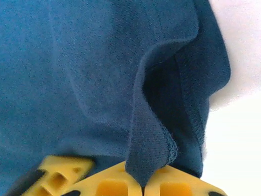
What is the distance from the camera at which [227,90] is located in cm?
10.4

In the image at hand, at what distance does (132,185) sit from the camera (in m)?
0.067

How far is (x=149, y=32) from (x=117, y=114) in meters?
0.053

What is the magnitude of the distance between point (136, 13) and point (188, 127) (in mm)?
69

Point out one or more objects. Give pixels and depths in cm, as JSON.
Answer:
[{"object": "t-shirt", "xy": [72, 53], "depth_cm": 12.5}]

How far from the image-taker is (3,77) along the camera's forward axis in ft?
0.509

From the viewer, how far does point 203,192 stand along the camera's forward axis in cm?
6.1

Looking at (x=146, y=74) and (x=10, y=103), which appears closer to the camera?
(x=146, y=74)

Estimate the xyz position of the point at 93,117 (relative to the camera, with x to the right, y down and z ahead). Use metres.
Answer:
(-0.024, 0.013, 0.133)

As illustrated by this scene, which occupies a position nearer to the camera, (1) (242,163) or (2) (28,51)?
(1) (242,163)

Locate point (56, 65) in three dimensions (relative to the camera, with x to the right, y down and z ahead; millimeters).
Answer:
(-51, -22, 137)

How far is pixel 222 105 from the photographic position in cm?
10.8

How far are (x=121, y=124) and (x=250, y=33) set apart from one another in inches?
3.39

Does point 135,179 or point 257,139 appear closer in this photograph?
point 135,179

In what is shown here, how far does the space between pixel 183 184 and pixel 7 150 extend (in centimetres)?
16.8

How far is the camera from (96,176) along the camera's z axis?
7.3cm

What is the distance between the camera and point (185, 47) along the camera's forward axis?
0.337ft

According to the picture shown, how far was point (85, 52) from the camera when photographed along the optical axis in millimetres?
121
